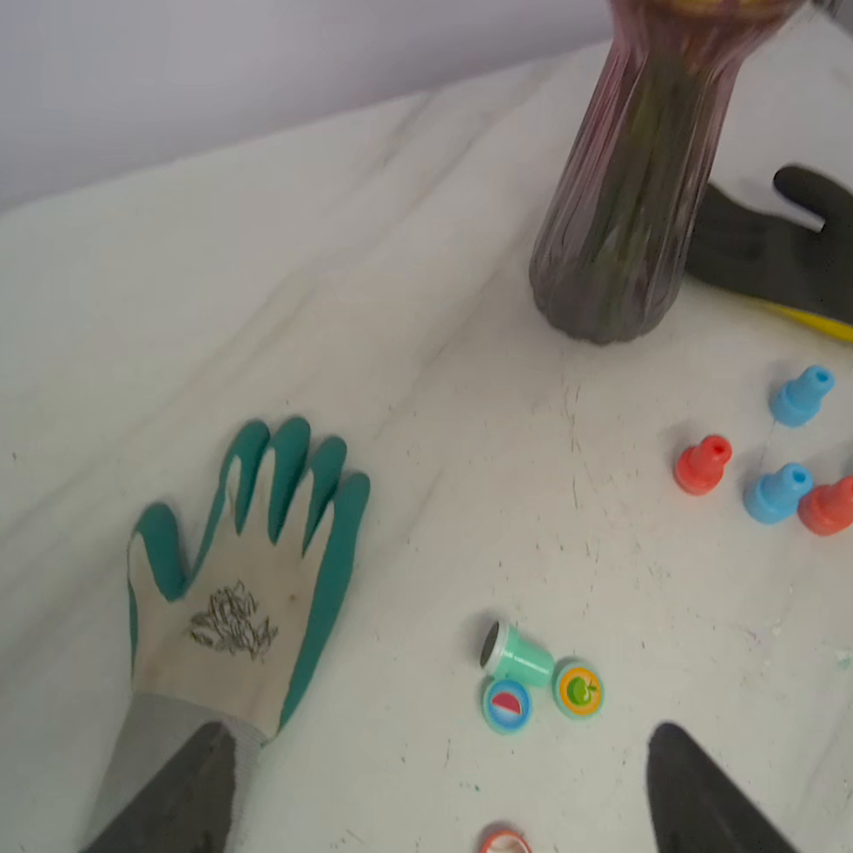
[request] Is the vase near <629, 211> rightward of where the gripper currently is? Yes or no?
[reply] yes
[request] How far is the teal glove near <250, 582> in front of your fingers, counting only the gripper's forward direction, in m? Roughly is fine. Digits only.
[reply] 0.19
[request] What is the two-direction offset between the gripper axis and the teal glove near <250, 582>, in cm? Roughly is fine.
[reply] 11 to the left; 13 down
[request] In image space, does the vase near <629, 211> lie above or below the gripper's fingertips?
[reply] above
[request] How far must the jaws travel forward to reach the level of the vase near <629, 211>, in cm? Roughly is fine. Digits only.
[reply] 29
